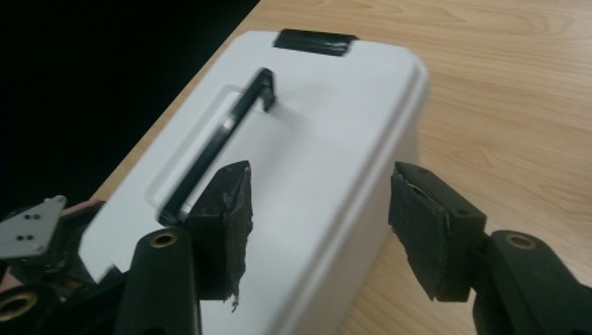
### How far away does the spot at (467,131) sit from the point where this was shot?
roughly 11.8 inches

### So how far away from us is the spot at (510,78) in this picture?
roughly 12.0 inches

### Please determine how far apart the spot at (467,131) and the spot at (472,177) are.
roughly 2.0 inches

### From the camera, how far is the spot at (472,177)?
roughly 10.9 inches

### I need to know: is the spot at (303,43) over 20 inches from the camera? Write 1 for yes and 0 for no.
0

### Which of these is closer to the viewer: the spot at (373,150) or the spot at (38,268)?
the spot at (373,150)

